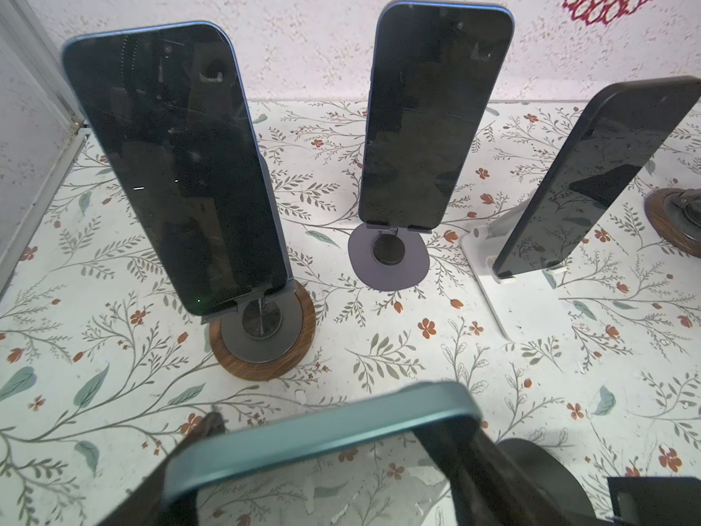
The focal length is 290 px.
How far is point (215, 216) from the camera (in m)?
0.171
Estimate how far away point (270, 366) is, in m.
0.242
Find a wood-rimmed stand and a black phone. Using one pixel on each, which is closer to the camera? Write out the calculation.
Wood-rimmed stand: pixel (262, 338), depth ≈ 24.9 cm
Black phone: pixel (440, 44), depth ≈ 15.8 cm
Depths: 15.8 < 24.9
Closer: black phone
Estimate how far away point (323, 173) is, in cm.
36.2
